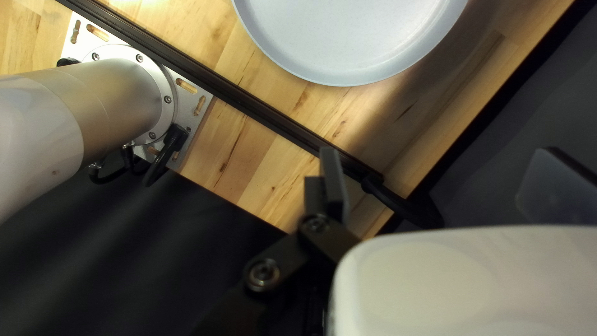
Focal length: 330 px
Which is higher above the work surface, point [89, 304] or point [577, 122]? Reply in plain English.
It's point [89, 304].
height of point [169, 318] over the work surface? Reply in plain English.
Its height is 137 mm.
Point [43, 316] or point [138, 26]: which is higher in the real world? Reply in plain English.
It's point [43, 316].
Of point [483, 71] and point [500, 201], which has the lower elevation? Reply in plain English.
It's point [483, 71].
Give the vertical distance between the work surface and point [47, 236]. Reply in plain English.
Its height is 98 mm.
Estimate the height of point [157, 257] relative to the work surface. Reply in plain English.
It's 76 mm up.
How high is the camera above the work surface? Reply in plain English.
It's 400 mm up.
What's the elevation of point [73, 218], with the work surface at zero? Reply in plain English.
Its height is 65 mm.
